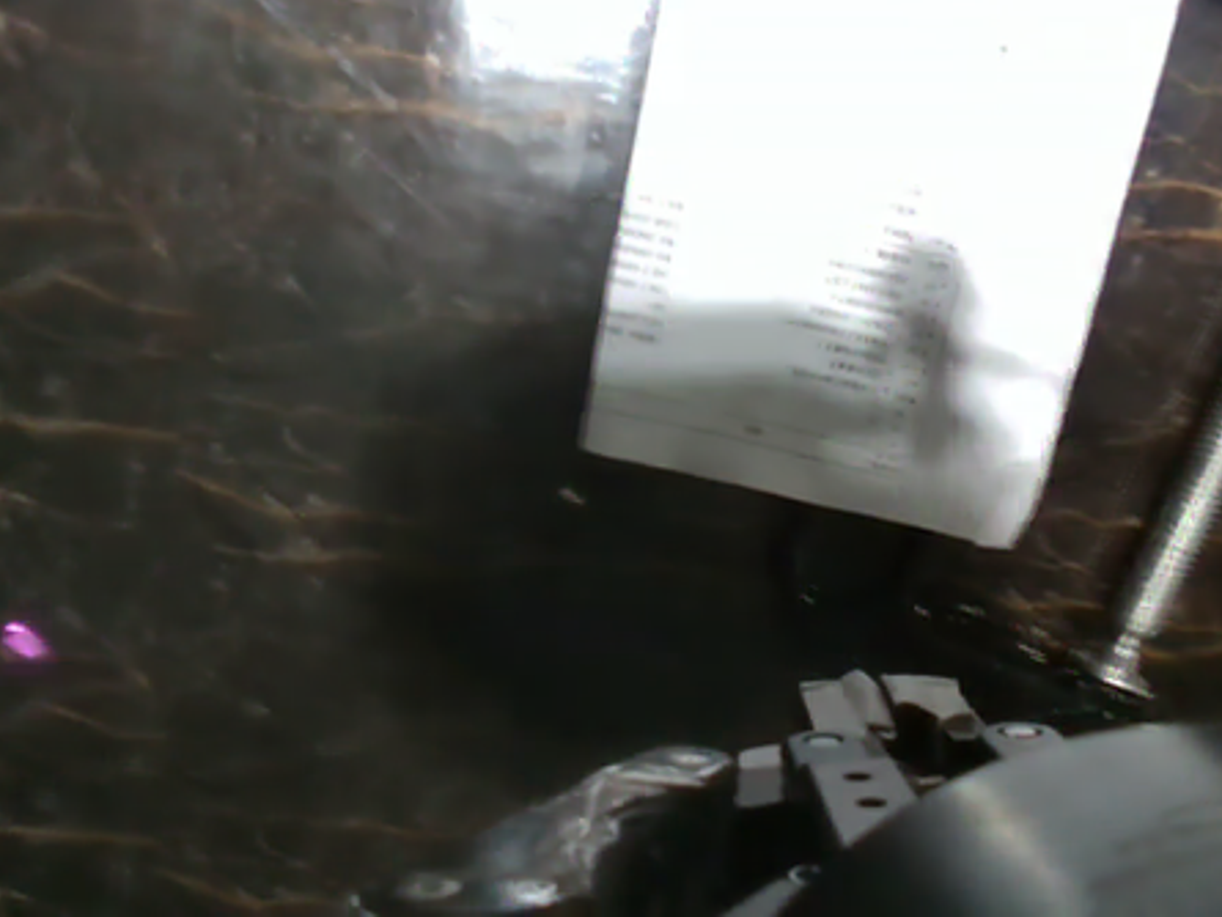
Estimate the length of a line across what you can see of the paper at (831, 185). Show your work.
Physical size ≈ 15.3 cm
Endpoints: (633, 146), (1110, 241)
Size in the image = √((1110 − 633)² + (241 − 146)²) = 486 px
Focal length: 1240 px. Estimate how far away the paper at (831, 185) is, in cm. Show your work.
Distance = focal length × physical size ÷ size in the image = 1240 × 15.3 ÷ 486 = 39.0 cm
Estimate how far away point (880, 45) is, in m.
0.39
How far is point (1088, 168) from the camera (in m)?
0.39
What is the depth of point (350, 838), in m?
0.45
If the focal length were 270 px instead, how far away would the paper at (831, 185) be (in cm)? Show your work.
Distance = focal length × physical size ÷ size in the image = 270 × 15.3 ÷ 486 = 8.5 cm
